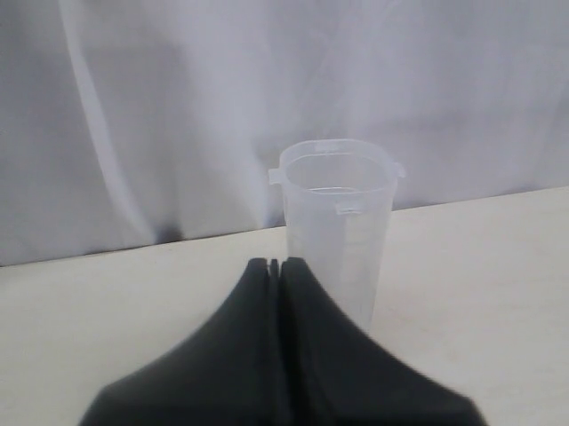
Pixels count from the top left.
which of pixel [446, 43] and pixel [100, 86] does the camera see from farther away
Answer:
Pixel [446, 43].
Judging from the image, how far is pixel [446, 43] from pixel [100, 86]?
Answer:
About 34 centimetres.
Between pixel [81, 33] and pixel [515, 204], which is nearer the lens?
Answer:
Pixel [81, 33].
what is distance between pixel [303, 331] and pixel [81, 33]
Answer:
About 36 centimetres.
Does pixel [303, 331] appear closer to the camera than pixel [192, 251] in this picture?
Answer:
Yep.
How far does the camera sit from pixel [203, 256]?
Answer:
About 47 centimetres.
